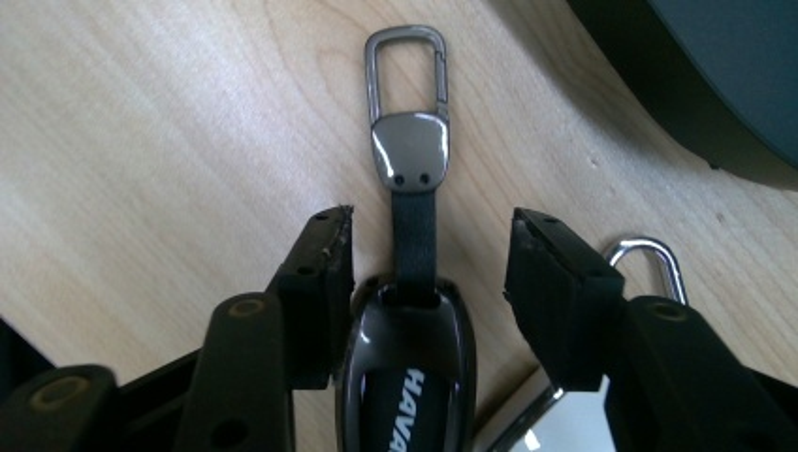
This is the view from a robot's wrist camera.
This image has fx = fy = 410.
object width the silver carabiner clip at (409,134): 2.1 cm
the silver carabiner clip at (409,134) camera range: 9.2 cm
